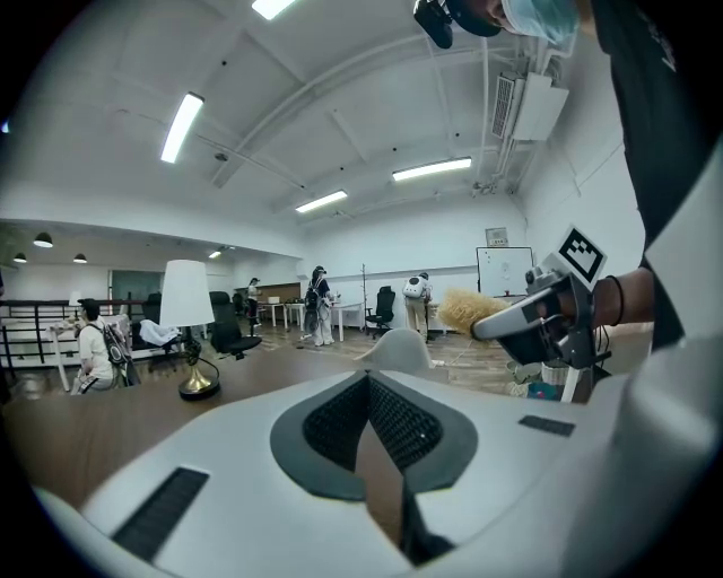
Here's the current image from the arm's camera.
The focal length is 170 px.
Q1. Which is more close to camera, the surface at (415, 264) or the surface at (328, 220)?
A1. the surface at (415, 264)

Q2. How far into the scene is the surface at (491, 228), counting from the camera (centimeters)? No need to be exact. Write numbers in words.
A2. three hundred four centimetres

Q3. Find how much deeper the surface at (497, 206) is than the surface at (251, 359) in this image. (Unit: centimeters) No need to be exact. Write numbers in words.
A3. two hundred thirty centimetres

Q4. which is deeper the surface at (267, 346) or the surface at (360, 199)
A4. the surface at (360, 199)

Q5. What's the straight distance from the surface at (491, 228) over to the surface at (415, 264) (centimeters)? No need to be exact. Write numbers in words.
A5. one hundred eighty-eight centimetres

